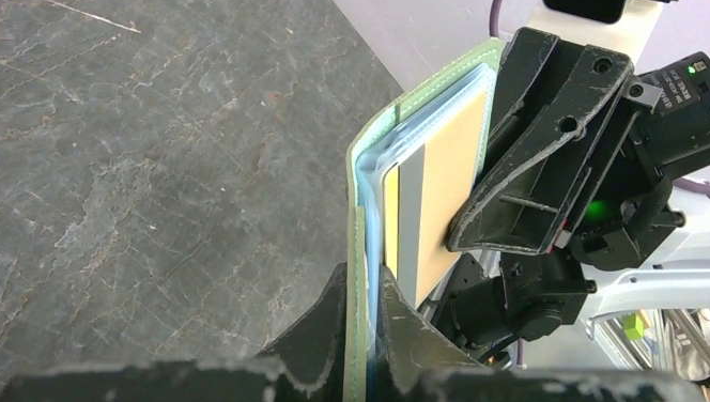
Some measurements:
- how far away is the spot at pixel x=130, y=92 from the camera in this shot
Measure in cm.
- 37.2 centimetres
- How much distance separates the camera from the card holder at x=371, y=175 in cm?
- 12.6 centimetres
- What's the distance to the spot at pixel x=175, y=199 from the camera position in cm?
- 35.4 centimetres
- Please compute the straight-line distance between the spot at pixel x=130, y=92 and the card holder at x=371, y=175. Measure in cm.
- 31.5 centimetres
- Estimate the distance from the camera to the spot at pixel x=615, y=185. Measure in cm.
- 31.7 centimetres
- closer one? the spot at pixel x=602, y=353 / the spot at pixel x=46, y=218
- The spot at pixel x=46, y=218
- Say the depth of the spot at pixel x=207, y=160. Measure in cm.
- 39.2 centimetres
